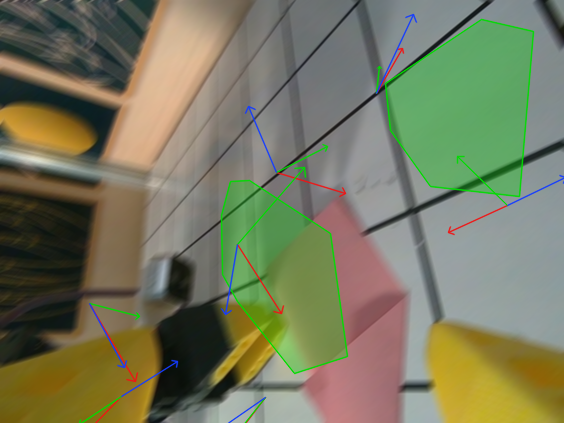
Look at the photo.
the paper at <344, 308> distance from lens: 252 millimetres
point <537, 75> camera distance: 172 millimetres
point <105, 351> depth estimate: 76 millimetres
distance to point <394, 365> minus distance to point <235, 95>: -284 millimetres
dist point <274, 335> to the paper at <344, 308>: 78 millimetres
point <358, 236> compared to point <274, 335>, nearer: Point <358, 236>
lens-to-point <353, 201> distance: 264 millimetres
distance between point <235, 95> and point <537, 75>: 389 millimetres
